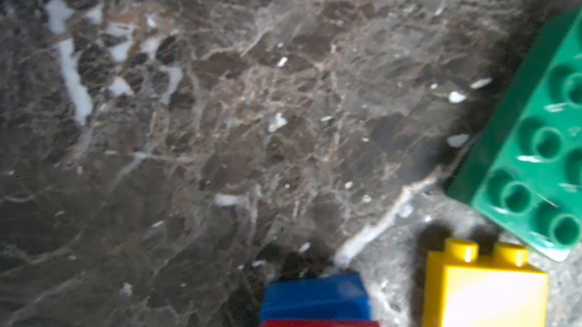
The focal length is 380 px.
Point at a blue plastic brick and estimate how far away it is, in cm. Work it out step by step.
Position in the image: (331, 297)
Edge pixels: (264, 297), (367, 296)
Apparent size = sqrt((367 - 264)^2 + (297 - 296)^2) = 103 px
Real size: about 3.1 cm
Distance = focal length * real size / apparent size = 380 * 3.1 / 103 = 11.4 cm
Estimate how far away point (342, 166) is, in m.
0.12
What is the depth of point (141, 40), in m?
0.12
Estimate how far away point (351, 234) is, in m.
0.12
